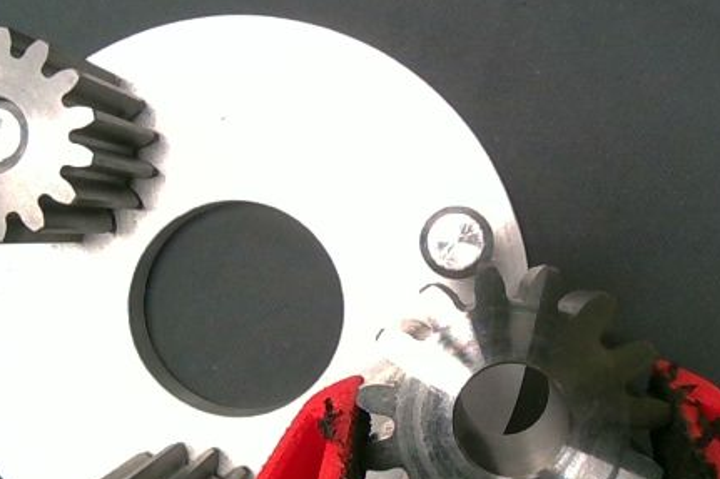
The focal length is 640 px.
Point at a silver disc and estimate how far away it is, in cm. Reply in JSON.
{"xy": [296, 102], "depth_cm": 15.3}
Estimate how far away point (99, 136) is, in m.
0.13
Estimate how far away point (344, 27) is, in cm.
15.9
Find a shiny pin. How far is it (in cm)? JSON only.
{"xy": [12, 142], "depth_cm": 12.7}
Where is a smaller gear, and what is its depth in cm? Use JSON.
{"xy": [563, 478], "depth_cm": 8.2}
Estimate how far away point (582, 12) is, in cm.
16.2
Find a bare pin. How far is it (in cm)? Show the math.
Pixel: (455, 237)
Edge pixels: (431, 266), (482, 215)
Size in pixels = √((482 - 431)² + (266 - 215)²) = 72 px
Real size ≈ 1.4 cm
Depth = focal length × real size / size in pixels = 640 × 1.4 / 72 = 12.4 cm
